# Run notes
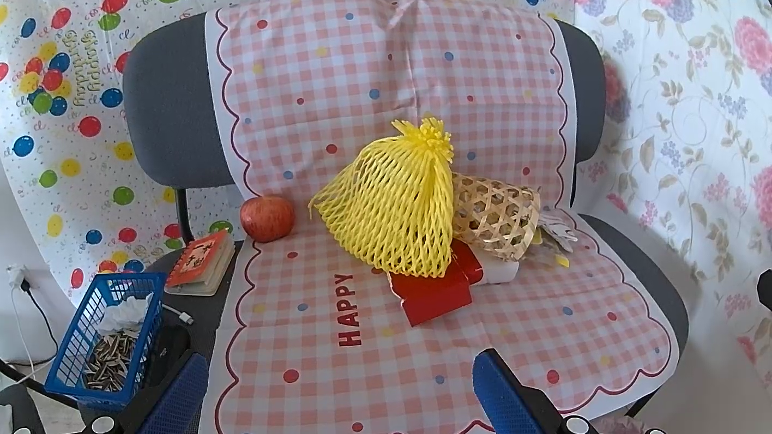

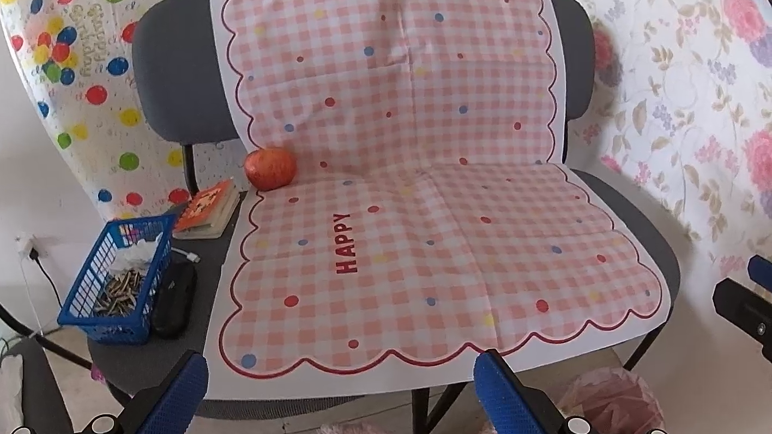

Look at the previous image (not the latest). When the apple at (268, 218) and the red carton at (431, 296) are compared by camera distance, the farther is the apple.
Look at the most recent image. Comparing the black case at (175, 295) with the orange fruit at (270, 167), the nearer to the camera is the black case.
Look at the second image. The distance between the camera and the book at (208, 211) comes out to 43.5 cm.
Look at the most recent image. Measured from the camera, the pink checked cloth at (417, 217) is 41.9 cm away.
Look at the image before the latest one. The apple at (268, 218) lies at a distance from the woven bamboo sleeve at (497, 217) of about 30.7 cm.
